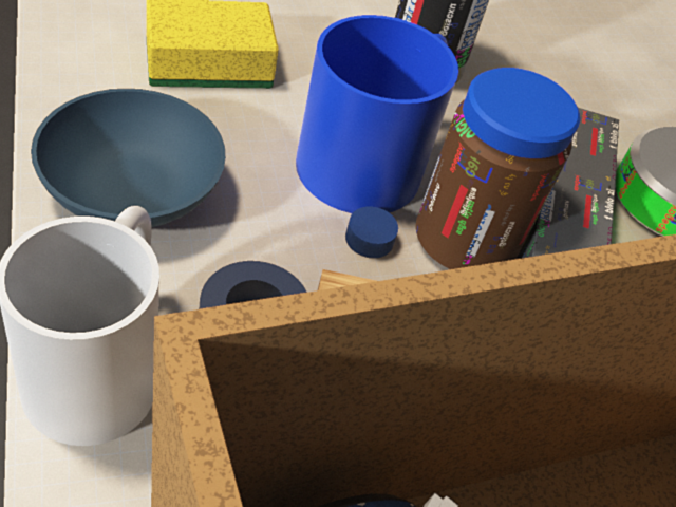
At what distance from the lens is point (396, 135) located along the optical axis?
0.482 metres

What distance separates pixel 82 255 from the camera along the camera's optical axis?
388 mm

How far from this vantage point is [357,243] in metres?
0.502

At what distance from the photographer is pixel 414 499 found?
0.407m

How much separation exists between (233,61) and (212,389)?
0.350 meters

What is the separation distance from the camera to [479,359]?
1.032 feet

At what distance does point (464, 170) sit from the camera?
1.497 ft

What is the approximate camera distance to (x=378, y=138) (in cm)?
48.3

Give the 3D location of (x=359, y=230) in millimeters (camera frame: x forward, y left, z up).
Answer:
(502, -13, 14)

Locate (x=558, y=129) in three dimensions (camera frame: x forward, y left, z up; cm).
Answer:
(43.6, -11.3, 6.4)

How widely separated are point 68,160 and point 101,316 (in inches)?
4.90

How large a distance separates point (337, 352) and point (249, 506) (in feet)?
0.366

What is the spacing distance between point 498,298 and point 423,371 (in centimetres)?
4.3

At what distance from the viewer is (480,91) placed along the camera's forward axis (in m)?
0.446

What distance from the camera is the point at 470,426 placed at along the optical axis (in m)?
0.361

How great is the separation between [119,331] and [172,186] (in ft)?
0.617

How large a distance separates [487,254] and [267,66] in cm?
20.8

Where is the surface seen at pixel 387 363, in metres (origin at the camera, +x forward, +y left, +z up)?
(0.294, -0.017, -0.038)
